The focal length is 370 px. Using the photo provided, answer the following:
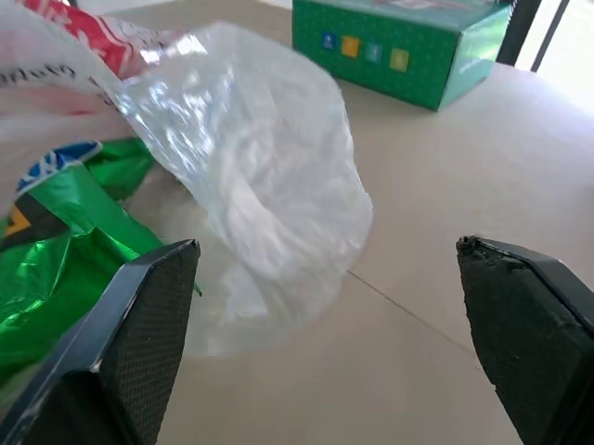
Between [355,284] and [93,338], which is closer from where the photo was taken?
[93,338]

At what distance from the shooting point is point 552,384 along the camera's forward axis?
2.42 inches

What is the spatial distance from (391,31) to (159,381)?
35.5 centimetres

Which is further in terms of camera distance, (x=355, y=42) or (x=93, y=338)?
(x=355, y=42)

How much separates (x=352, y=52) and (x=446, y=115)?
11.4cm

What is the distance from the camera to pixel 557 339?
2.38 inches

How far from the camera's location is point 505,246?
8.4cm

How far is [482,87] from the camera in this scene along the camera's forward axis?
0.40 metres

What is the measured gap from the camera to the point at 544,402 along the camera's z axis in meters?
0.06

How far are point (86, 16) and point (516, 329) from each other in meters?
0.24

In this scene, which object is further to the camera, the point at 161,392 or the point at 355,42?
the point at 355,42

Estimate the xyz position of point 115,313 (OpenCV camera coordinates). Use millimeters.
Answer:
(-30, 16, 61)

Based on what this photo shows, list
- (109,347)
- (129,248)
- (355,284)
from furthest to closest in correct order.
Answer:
(355,284) → (129,248) → (109,347)

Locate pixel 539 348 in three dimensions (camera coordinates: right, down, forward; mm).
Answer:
(44, 23, 65)

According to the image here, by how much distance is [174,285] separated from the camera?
0.08m

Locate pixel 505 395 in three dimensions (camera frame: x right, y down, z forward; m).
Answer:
(0.044, 0.036, 0.075)

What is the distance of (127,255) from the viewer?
0.389 feet

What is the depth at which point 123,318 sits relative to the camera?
60 mm

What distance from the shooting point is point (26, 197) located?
12.5cm

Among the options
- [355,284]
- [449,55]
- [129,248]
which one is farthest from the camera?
[449,55]

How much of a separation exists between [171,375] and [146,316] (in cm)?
1.8

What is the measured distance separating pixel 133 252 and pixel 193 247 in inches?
1.32
